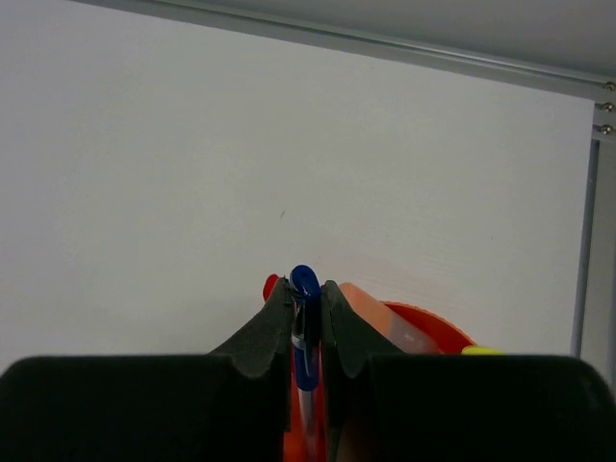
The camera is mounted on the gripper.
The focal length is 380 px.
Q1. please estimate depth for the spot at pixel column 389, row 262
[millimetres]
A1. 344 mm

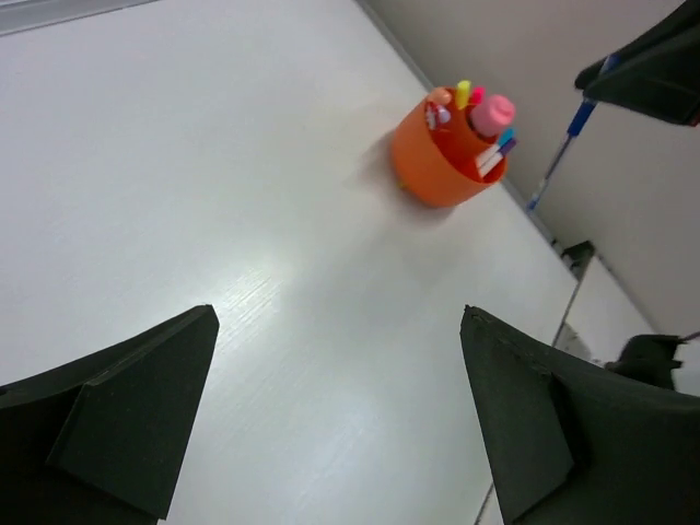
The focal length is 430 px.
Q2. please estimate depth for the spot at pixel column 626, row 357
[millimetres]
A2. 546 mm

